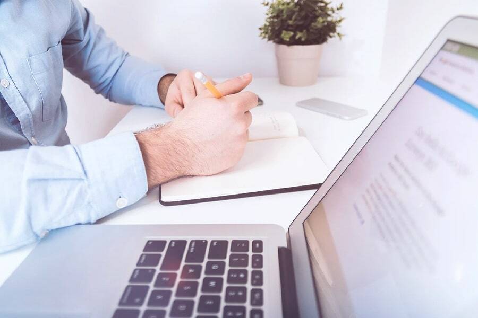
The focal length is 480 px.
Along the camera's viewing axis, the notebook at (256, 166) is 65.7 cm out.
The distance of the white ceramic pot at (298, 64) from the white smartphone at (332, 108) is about 19.1 cm.
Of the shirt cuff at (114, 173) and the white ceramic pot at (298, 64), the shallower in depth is the shirt cuff.
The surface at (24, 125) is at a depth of 79.2 cm.
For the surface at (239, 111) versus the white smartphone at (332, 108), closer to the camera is the surface at (239, 111).
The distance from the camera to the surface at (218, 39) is 118.2 cm.
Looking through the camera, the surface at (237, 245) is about 50.0 cm away.
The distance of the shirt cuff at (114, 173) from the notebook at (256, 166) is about 19.0 cm.
